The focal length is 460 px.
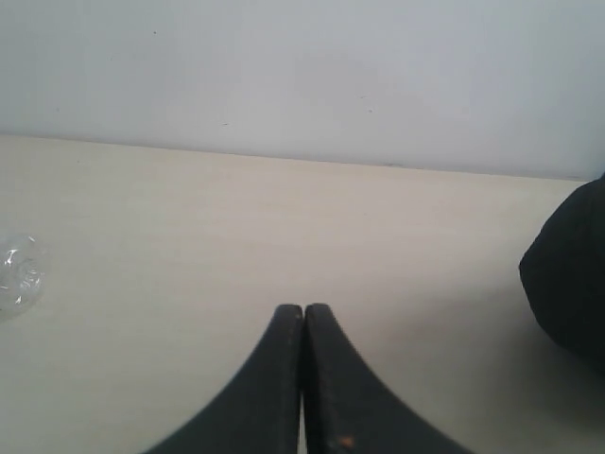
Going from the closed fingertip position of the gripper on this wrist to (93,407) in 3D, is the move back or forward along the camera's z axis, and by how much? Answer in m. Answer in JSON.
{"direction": "forward", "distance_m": 0.202}

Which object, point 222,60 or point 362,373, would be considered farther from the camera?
point 222,60

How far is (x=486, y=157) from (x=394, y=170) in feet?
0.467

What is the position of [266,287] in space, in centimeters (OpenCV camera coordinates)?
(-3.3, 7.4, 44.0)

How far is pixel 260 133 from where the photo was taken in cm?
69.0

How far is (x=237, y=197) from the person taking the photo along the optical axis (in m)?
0.580

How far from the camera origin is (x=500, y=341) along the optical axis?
403mm

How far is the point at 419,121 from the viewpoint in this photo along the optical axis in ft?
2.199

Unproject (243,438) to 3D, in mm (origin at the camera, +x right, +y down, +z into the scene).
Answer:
(-8, 31, 63)

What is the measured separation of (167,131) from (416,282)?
43.2 centimetres

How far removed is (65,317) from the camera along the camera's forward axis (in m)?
0.390

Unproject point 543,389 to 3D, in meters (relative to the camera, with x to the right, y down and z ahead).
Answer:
(0.187, 0.140, 0.364)

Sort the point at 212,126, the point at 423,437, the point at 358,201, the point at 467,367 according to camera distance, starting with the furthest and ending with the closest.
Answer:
the point at 212,126 > the point at 358,201 > the point at 467,367 > the point at 423,437

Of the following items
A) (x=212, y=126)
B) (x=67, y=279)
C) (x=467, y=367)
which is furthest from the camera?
(x=212, y=126)

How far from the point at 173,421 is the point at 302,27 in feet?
1.584

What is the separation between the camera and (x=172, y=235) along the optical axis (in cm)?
50.1

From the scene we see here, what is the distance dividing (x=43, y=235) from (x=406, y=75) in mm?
482

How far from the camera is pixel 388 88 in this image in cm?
64.5

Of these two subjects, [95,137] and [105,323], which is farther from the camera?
[95,137]

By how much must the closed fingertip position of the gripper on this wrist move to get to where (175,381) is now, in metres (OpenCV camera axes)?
(-0.094, 0.093, 0.224)

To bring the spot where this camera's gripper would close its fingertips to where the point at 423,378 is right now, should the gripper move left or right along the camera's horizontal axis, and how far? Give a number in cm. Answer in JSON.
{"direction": "right", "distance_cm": 9.4}

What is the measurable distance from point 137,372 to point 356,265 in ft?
0.753

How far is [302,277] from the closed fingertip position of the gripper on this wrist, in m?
0.337

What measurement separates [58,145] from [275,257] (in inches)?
15.61

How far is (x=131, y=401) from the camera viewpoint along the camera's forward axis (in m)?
0.328

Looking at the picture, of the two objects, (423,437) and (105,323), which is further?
(105,323)

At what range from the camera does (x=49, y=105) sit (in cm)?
67.9
